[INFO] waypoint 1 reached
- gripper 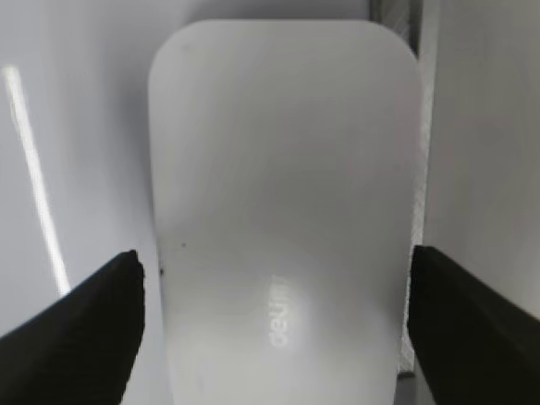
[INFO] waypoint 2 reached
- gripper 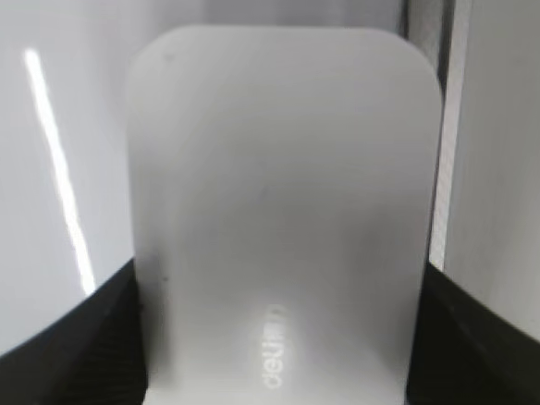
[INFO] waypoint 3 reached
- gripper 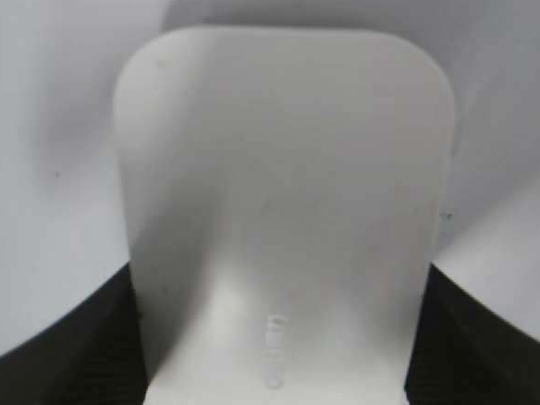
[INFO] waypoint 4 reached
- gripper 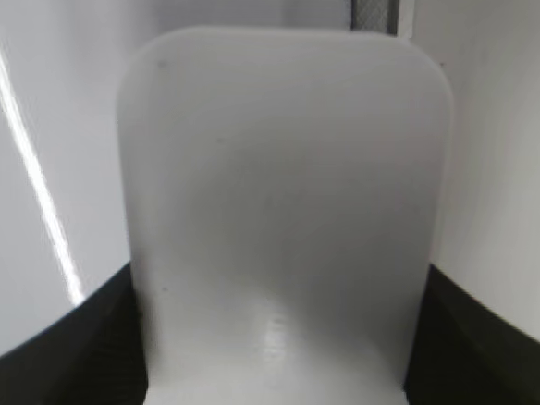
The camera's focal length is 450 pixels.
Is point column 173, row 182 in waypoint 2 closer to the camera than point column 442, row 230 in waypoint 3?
Yes
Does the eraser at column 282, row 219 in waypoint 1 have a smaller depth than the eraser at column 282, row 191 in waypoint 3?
No
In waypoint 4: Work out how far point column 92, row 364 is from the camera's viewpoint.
76mm
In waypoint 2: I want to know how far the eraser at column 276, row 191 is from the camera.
90mm
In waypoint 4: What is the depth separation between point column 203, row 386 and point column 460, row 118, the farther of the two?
54mm
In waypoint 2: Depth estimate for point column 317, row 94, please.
83mm
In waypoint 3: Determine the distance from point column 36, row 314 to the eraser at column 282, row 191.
116mm
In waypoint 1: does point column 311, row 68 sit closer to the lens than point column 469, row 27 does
Yes
